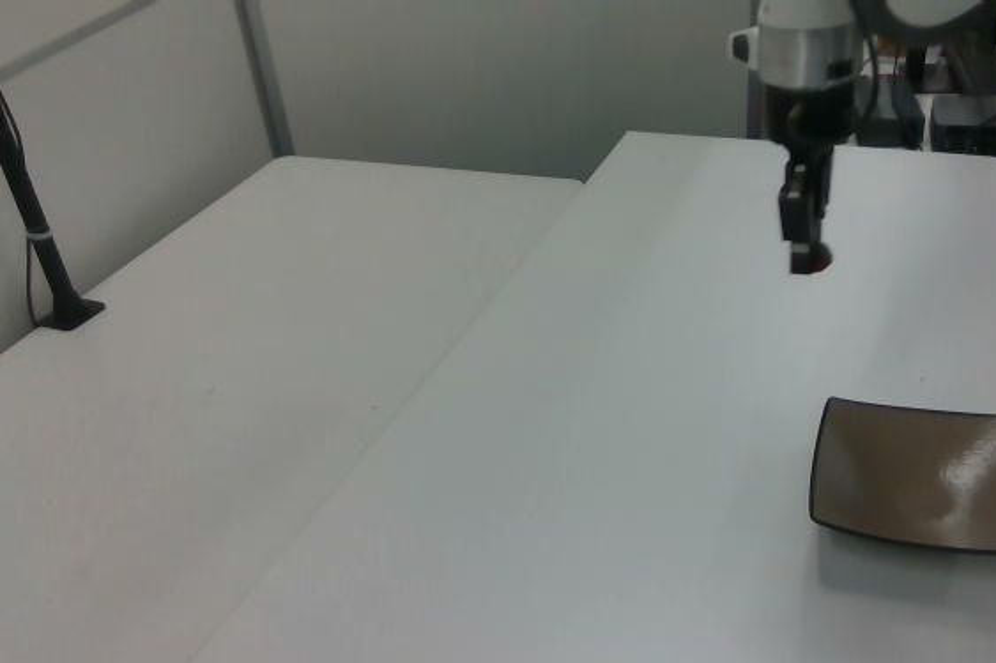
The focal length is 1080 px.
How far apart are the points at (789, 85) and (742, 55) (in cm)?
8.3
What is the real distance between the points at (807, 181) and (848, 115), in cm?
6.3
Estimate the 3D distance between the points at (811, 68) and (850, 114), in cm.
6.8
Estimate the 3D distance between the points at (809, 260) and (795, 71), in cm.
18.5
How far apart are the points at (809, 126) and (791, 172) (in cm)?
4.2
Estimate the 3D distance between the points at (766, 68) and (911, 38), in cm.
15.2
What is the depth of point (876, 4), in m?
0.775
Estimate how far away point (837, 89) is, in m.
0.926
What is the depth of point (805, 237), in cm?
96.8
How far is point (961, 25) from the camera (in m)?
0.775
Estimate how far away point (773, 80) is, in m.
0.911
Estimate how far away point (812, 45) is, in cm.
87.7
